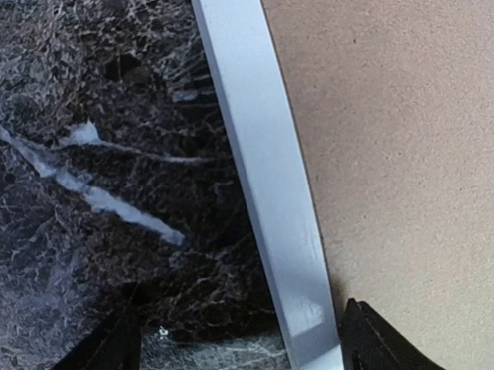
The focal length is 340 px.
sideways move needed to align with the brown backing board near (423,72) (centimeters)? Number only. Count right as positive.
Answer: +5.9
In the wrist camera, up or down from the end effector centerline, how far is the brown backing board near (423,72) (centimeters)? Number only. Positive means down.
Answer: -6.8
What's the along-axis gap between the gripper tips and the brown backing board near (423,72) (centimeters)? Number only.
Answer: 3.7
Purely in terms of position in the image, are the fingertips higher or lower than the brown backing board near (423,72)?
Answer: lower
